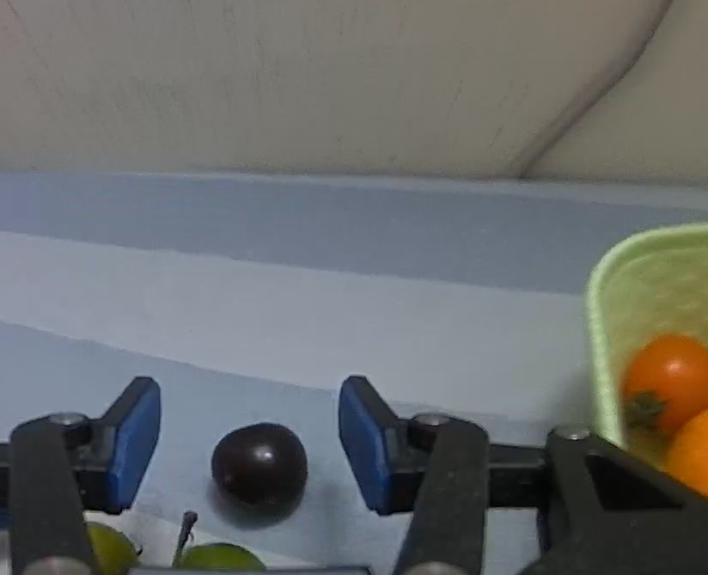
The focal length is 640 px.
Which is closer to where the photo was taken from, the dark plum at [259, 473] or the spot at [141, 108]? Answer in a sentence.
When the dark plum at [259, 473] and the spot at [141, 108] are compared by distance to the camera, the closer is the dark plum at [259, 473].
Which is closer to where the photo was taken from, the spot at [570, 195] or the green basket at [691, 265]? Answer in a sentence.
When the spot at [570, 195] and the green basket at [691, 265] are compared by distance to the camera, the closer is the green basket at [691, 265].
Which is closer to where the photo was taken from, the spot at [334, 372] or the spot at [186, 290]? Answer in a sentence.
When the spot at [334, 372] and the spot at [186, 290] are compared by distance to the camera, the closer is the spot at [334, 372].
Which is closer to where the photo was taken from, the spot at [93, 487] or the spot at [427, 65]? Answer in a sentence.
When the spot at [93, 487] and the spot at [427, 65] are compared by distance to the camera, the closer is the spot at [93, 487].
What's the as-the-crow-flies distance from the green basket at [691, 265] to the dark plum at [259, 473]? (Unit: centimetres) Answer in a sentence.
The distance from the green basket at [691, 265] to the dark plum at [259, 473] is 15.2 cm.
